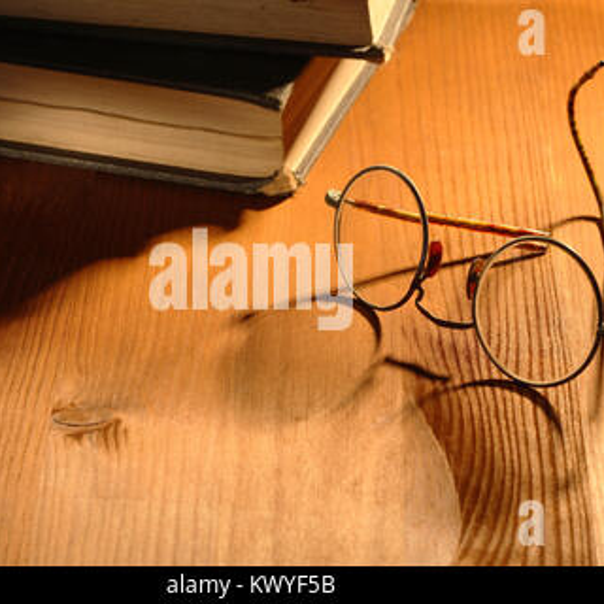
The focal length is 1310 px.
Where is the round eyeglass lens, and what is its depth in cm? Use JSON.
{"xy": [538, 312], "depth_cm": 43.1}
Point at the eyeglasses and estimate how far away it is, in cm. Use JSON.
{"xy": [499, 285], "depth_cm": 43.6}
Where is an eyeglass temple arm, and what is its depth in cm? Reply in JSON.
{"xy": [599, 197], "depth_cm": 45.4}
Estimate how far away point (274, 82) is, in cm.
43.3
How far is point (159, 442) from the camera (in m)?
0.408
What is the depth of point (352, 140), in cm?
47.7
